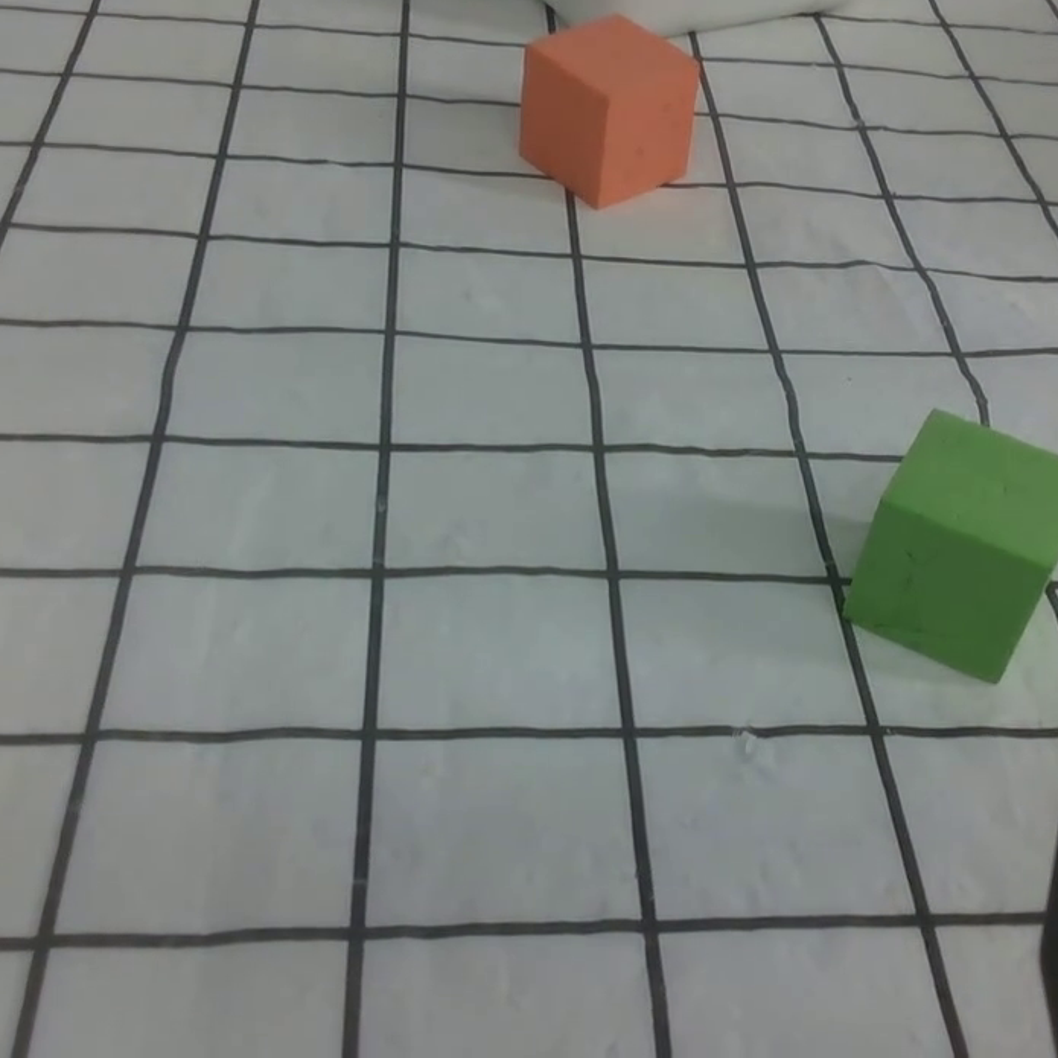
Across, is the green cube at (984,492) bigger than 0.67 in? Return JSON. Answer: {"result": true}
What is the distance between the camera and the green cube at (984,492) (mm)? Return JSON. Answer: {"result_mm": 265}
